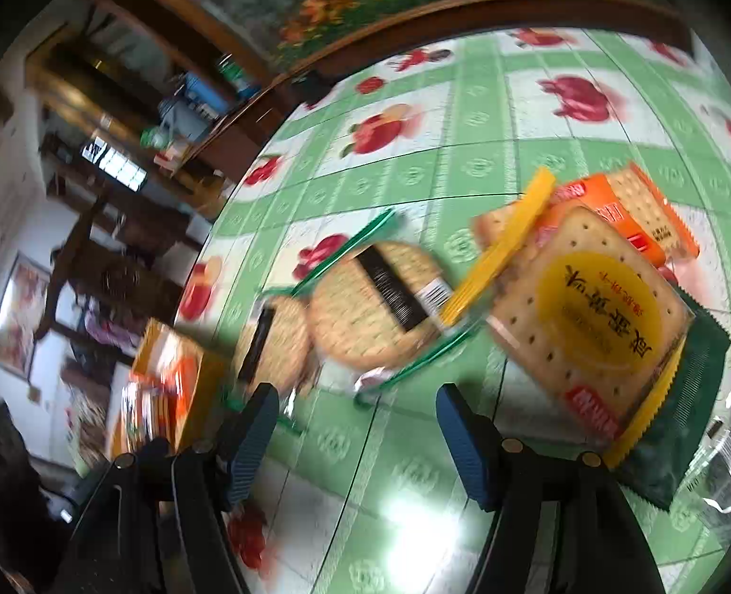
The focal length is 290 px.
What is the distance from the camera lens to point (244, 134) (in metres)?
1.141

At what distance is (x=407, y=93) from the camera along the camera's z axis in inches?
11.02

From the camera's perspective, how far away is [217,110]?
118.0cm

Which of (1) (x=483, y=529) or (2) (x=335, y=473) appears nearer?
(1) (x=483, y=529)

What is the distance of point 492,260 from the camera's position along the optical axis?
10.7cm

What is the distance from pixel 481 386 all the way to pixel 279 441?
131mm

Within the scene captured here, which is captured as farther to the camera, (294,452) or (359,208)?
(359,208)

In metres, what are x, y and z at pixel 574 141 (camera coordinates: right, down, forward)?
(0.147, -0.111, 0.145)

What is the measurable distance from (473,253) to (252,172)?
1.184ft

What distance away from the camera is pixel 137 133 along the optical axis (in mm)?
1229

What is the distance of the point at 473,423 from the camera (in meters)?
0.085

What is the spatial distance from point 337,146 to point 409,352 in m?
0.258

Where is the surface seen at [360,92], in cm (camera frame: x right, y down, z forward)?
(-0.6, -29.6, 34.7)

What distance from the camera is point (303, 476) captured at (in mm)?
149

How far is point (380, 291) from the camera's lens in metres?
0.149

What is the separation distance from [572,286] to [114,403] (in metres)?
4.296

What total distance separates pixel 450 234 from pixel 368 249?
0.051 metres

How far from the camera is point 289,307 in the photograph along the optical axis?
19.4 cm

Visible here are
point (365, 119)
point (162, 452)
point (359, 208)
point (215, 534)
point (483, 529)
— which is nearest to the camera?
point (215, 534)

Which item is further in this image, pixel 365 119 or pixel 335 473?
pixel 365 119

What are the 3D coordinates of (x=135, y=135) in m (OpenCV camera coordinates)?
(-1.456, -1.071, 1.225)

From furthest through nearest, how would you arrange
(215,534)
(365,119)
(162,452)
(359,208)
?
(365,119), (359,208), (162,452), (215,534)

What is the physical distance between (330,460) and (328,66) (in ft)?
4.171
